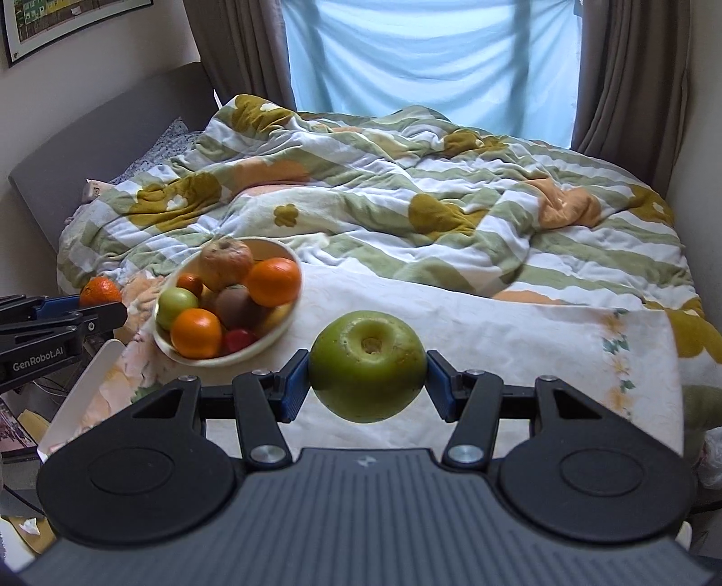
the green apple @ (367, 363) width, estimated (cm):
4
